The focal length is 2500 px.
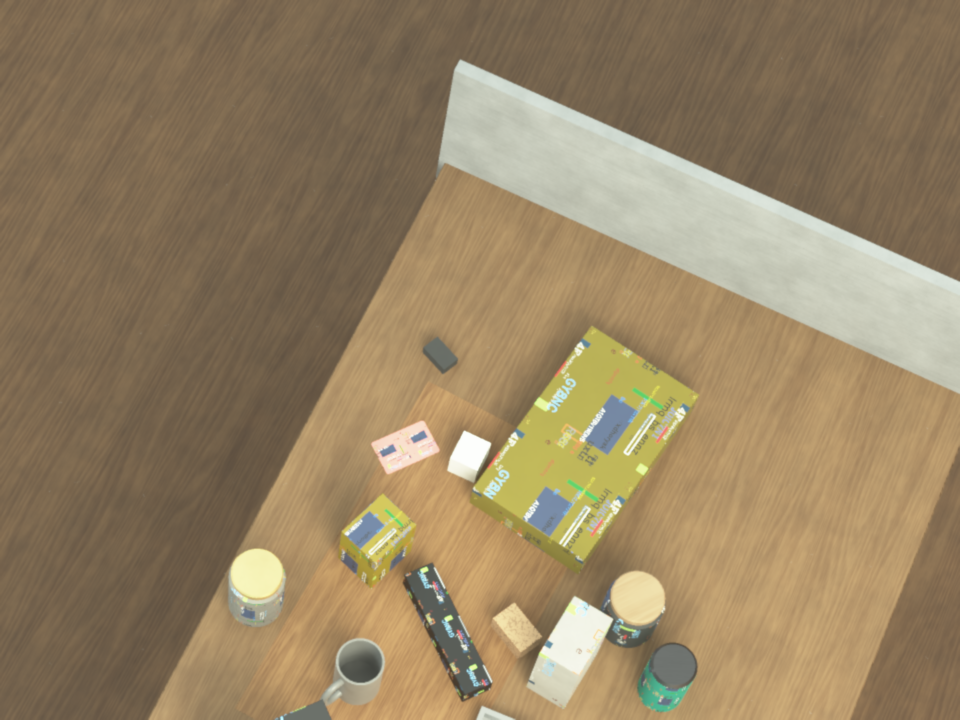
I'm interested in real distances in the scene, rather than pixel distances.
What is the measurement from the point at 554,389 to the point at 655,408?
0.150m

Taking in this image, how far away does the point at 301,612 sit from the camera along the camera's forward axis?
11.536 feet

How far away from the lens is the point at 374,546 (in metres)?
3.450

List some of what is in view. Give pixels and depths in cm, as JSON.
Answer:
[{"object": "box", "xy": [447, 632], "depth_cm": 348.5}, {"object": "can", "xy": [667, 677], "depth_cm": 340.3}]

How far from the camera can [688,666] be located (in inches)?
134.33

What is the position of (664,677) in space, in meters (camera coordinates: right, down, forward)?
(0.251, 0.433, 3.402)

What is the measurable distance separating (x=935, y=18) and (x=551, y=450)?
1679mm

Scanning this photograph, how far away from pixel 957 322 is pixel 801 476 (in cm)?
32.3

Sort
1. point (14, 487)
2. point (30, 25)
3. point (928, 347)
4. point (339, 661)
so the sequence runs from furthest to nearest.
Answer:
1. point (30, 25)
2. point (14, 487)
3. point (928, 347)
4. point (339, 661)

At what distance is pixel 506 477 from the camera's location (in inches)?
140.29

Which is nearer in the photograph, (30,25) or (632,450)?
(632,450)

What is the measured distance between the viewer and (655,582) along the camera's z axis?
3.469 meters

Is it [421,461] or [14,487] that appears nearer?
[421,461]

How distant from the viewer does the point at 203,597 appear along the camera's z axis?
166.09 inches

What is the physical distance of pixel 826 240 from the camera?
3552 millimetres

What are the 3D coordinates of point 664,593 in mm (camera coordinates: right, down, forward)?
(256, 324, 3465)

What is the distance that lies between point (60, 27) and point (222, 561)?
1.095 metres

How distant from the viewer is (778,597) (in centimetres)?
359.7
